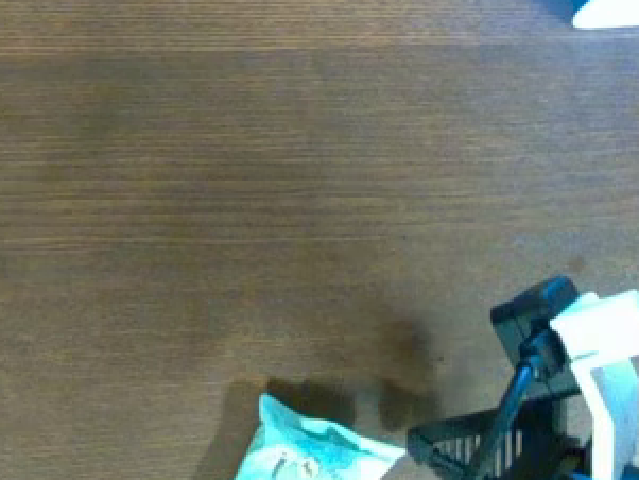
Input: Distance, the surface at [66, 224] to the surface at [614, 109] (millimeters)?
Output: 315 mm
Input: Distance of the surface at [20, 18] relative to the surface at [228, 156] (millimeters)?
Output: 132 mm
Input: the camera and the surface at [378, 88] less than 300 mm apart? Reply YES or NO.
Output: NO
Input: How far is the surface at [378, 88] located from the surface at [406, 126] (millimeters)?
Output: 26 mm
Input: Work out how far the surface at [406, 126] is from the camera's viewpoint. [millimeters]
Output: 397 mm
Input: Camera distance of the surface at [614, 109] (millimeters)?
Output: 427 mm
